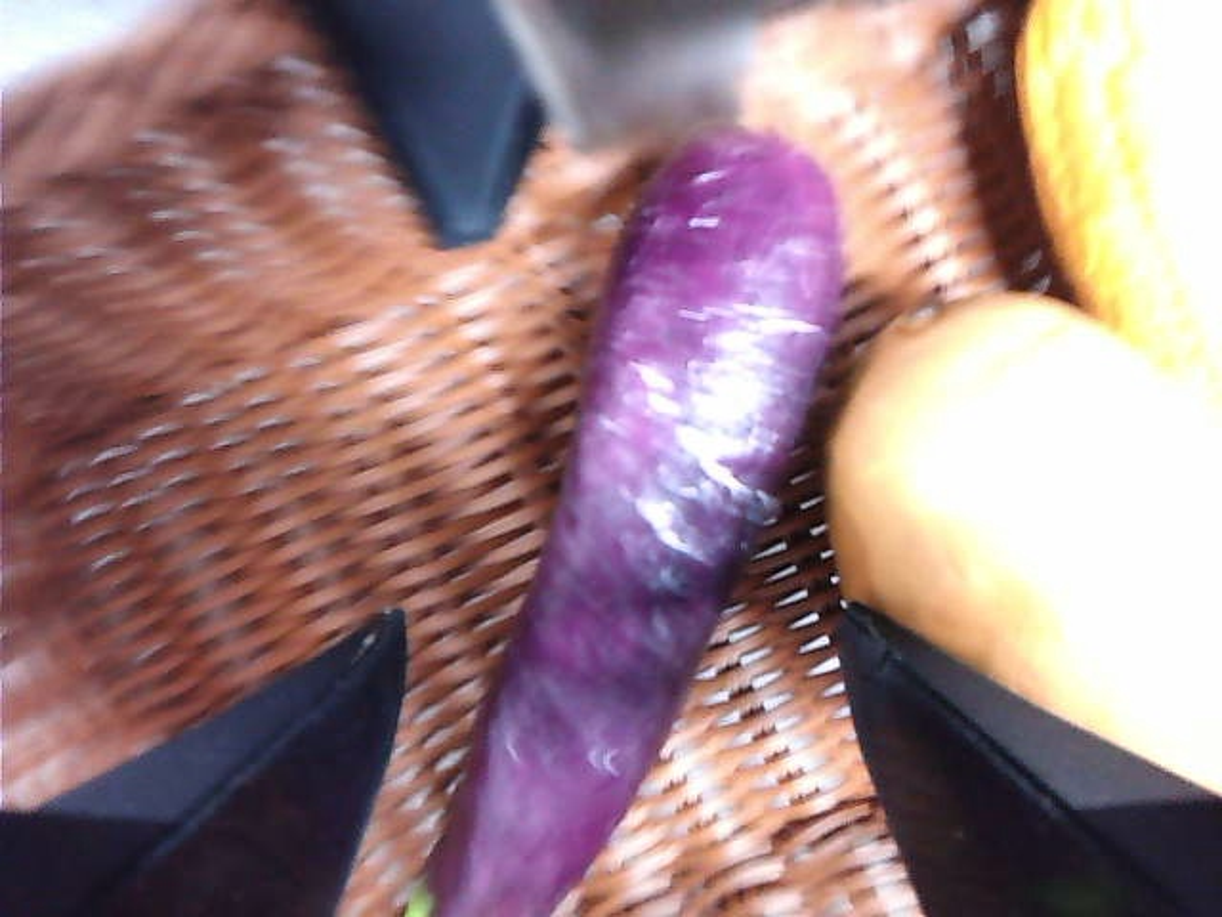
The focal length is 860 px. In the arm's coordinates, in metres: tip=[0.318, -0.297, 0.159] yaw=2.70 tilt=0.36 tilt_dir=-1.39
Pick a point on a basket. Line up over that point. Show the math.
Basket: pixel (291, 415)
Going straight down, the gripper lands at: (625, 635)
Error right in the image ≈ -0.070 m
Error up in the image ≈ 0.034 m
Image right, in the arm's axes = (cos(yaw), sin(yaw)) = (cos(2.70), sin(2.70)) = (-0.904, 0.427)
Image up, in the arm's axes = (-sin(yaw), cos(yaw)) = (-0.427, -0.904)
Move = error right · image right + error up · image up = -0.070 · (-0.904, 0.427) + 0.034 · (-0.427, -0.904) = (0.049, -0.061) m
New position = tip + move = (0.318, -0.297) + (0.049, -0.061) = (0.367, -0.358) m
Distance to move = √(0.049² + (-0.061)²) = 0.078 m
Lined up to begin with (within 0.02 m)? 0.078 ≥ 0.02, so no
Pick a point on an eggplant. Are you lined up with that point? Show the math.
Eggplant: pixel (718, 310)
Going straight down, the gripper lands at: (625, 635)
Error right in the image ≈ 0.016 m
Error up in the image ≈ 0.048 m
Image right, in the arm's axes = (cos(yaw), sin(yaw)) = (cos(2.70), sin(2.70)) = (-0.904, 0.427)
Image up, in the arm's axes = (-sin(yaw), cos(yaw)) = (-0.427, -0.904)
Move = error right · image right + error up · image up = 0.016 · (-0.904, 0.427) + 0.048 · (-0.427, -0.904) = (-0.035, -0.037) m
New position = tip + move = (0.318, -0.297) + (-0.035, -0.037) = (0.283, -0.334) m
Distance to move = √((-0.035)² + (-0.037)²) = 0.051 m
Lined up (within 0.02 m)? 0.051 ≥ 0.02, so no
